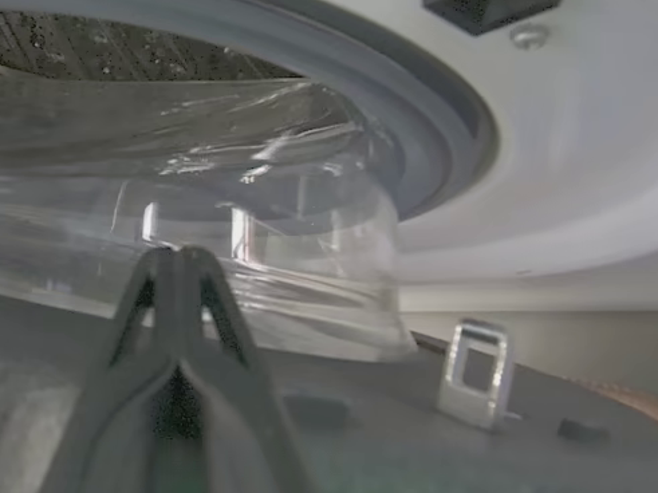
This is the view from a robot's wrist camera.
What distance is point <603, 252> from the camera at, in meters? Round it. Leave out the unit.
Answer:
0.34
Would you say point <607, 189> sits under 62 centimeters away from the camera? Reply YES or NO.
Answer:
YES
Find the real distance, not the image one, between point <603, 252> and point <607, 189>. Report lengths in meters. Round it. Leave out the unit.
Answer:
0.07
